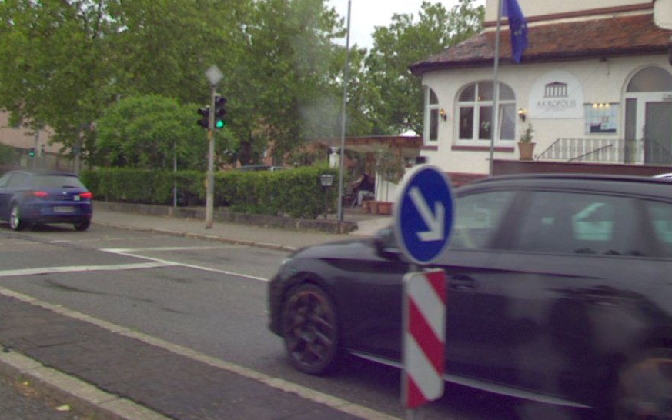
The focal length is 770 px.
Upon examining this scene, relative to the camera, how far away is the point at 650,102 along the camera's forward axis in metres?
17.6

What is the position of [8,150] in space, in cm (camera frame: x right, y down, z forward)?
(-3265, -597, 7922)

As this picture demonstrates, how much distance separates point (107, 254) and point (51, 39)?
67.4 ft

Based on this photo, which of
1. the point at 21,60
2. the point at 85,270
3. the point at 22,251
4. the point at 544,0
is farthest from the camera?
the point at 21,60

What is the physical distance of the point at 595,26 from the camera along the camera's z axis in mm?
20015

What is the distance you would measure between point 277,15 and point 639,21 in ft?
68.5

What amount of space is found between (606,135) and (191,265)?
1076 centimetres

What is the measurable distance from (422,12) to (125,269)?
47.9 m

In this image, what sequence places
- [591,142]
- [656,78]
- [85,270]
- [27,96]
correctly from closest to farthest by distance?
[85,270], [656,78], [591,142], [27,96]

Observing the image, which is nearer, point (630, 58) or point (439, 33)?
point (630, 58)

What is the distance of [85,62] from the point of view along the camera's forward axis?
90.4ft

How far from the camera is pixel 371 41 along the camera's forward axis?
187 ft

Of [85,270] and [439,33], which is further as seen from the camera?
[439,33]

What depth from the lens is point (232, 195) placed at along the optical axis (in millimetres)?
21464

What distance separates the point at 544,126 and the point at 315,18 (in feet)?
61.7

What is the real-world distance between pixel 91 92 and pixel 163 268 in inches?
727

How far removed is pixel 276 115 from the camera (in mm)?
34577

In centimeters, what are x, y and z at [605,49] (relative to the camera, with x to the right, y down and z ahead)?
(651, -375, 1790)

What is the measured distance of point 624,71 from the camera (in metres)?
18.0

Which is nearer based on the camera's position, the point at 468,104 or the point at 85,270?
the point at 85,270

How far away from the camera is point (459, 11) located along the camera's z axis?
180ft

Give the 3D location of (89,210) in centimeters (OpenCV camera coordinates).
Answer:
(-565, -3, 1826)

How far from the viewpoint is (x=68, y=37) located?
89.8 ft
